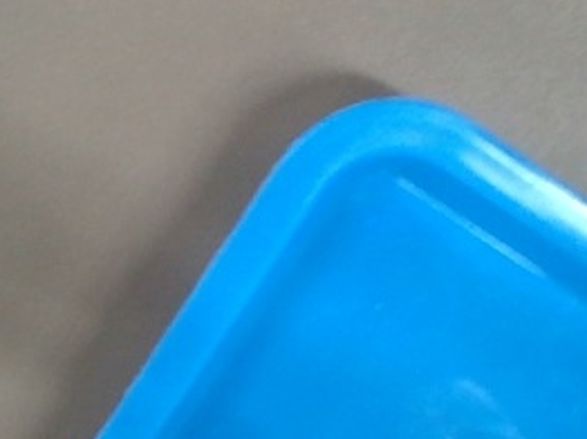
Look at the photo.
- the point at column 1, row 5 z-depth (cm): 24.4
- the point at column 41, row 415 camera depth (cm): 27.3
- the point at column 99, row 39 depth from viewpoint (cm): 24.8
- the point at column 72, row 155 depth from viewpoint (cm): 25.5
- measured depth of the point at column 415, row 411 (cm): 27.7
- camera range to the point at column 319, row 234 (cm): 26.1
